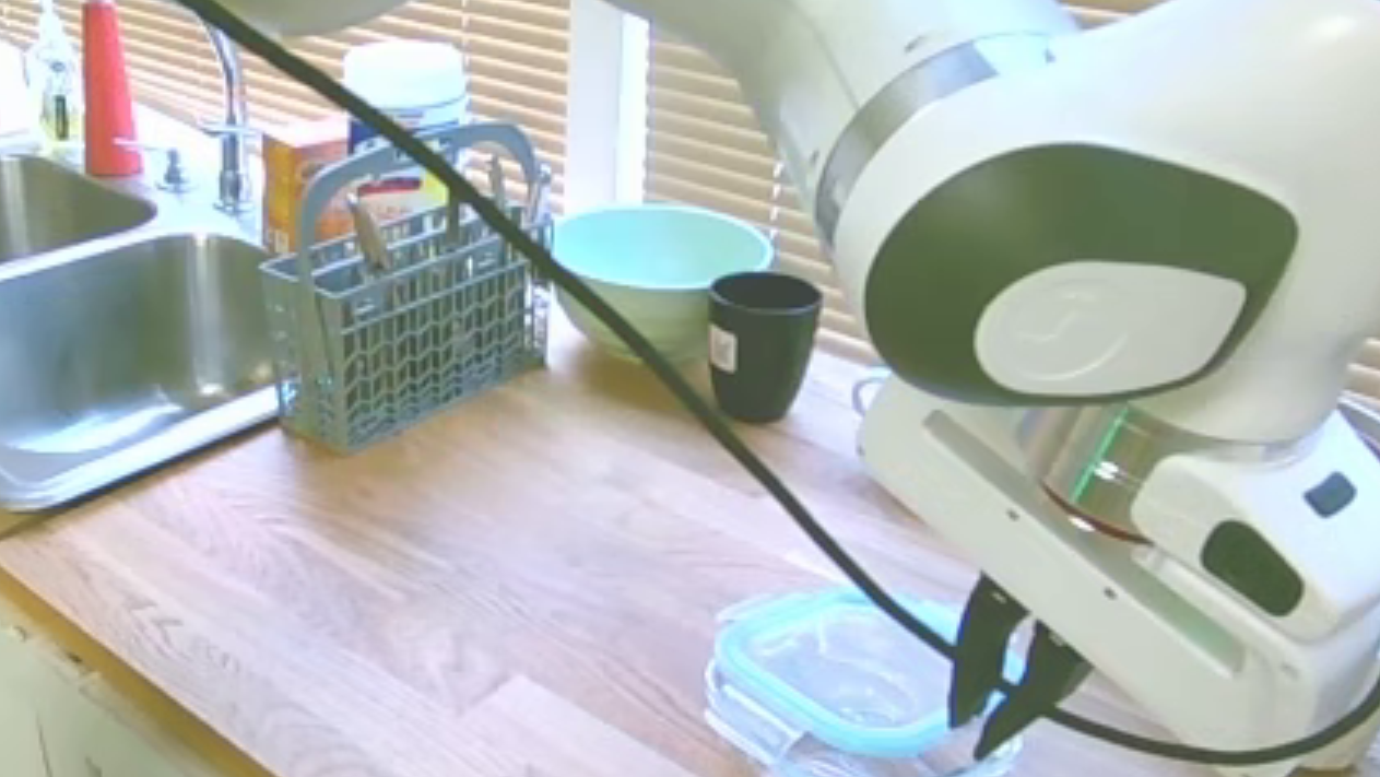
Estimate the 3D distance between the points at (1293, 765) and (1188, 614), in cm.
5.5
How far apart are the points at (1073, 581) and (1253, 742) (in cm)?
7.6
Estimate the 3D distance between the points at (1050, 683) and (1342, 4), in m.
0.277
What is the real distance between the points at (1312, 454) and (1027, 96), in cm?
16.7
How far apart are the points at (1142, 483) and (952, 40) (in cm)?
15.4
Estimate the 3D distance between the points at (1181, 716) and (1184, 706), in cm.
0.5
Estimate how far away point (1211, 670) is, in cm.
43.4
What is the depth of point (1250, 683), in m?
0.423
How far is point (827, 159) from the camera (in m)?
0.367
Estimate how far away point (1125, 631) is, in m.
0.458
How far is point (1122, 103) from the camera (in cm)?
31.8
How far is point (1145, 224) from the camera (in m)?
0.313
